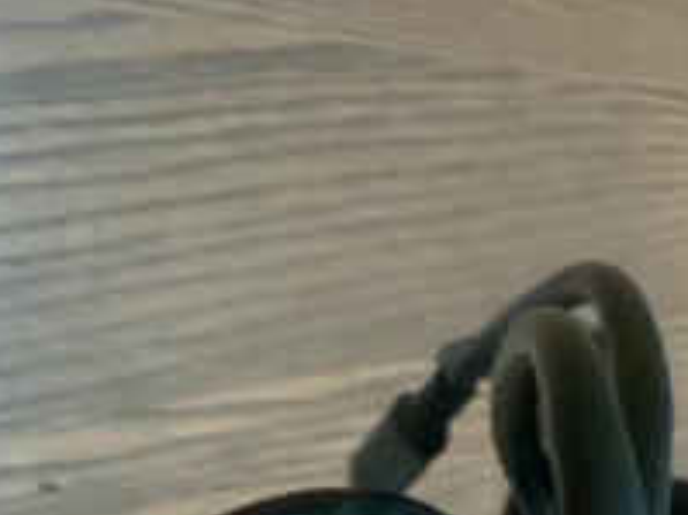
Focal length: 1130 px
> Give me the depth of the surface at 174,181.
About 38.0cm
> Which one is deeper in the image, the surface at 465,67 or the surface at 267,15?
The surface at 465,67
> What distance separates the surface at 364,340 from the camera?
About 42.4cm
